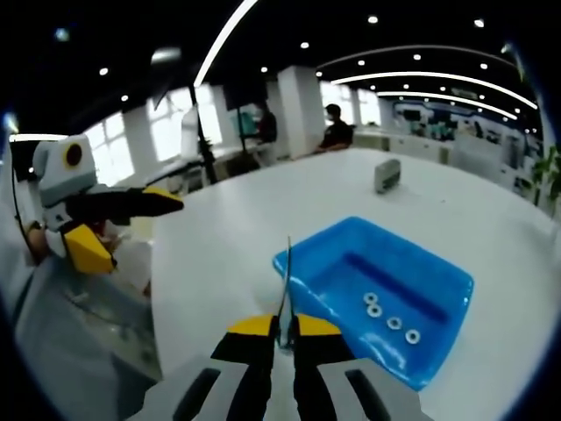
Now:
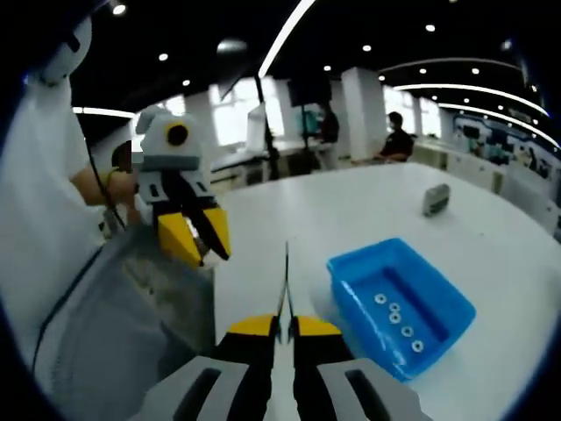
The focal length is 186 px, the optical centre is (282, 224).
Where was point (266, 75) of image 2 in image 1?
[203, 83]
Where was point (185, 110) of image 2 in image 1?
[124, 127]
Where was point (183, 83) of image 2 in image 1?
[122, 99]
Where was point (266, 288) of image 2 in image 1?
[209, 304]
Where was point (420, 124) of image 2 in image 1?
[359, 114]
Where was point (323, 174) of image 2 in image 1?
[264, 170]
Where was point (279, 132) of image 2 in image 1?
[216, 139]
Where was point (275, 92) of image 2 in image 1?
[212, 99]
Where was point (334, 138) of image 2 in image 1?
[272, 137]
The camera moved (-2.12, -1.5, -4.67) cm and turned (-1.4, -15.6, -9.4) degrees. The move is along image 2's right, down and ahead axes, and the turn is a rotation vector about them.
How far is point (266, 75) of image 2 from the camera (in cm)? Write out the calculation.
In image 1: (203, 83)
Lens distortion: too large to triangulate
Estimated depth ~ 305.4 cm
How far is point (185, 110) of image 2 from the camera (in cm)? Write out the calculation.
In image 1: (124, 127)
Lens distortion: too large to triangulate
Estimated depth ~ 298.4 cm
